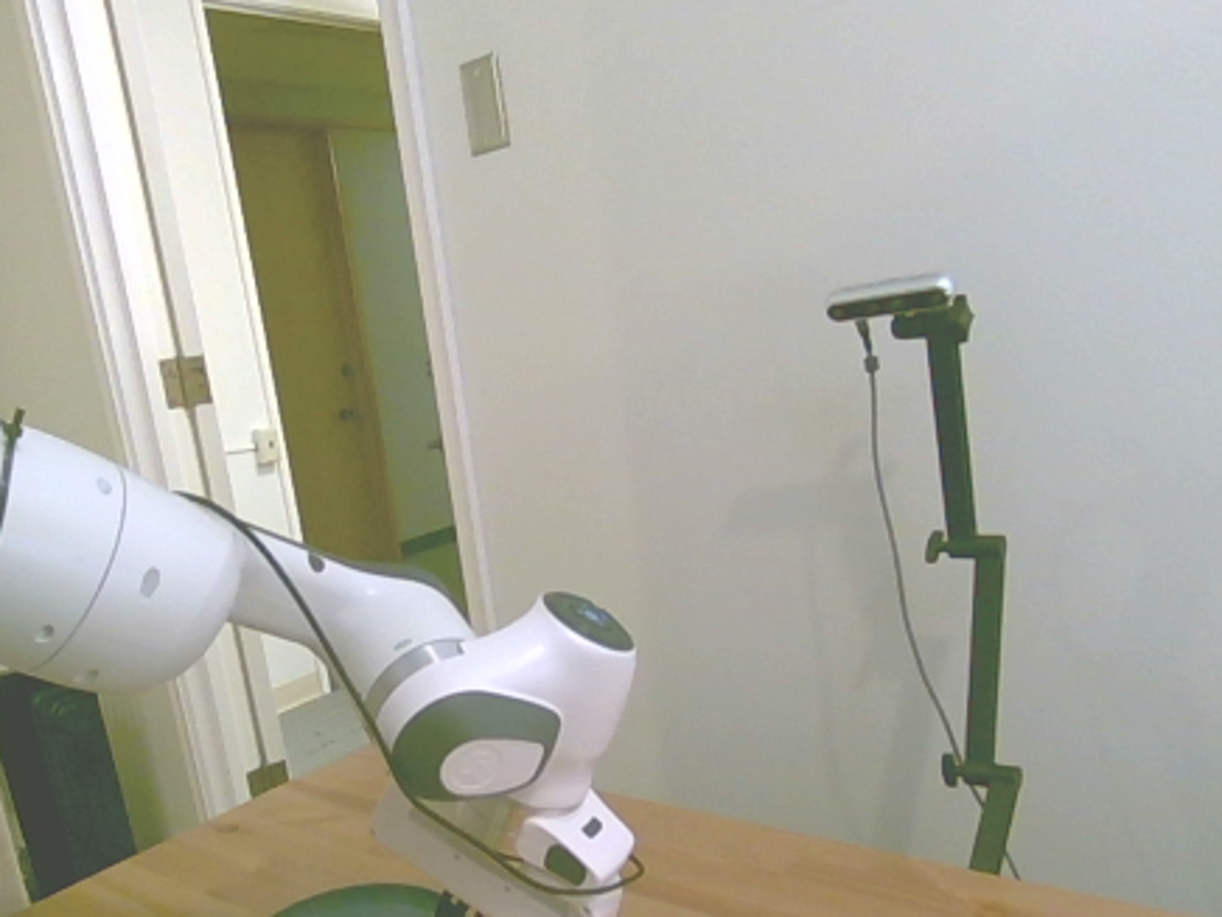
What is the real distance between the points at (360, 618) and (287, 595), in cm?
5.6
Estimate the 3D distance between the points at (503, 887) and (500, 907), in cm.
1.7
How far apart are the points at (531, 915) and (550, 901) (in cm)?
2.0
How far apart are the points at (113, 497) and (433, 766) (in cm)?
25.0
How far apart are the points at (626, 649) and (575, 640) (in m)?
0.037
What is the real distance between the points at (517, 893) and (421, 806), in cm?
9.5
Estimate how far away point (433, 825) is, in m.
0.817
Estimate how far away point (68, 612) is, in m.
0.482
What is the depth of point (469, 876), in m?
0.810
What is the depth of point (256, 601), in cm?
66.9
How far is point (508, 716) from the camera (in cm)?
66.5
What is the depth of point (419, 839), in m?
0.824
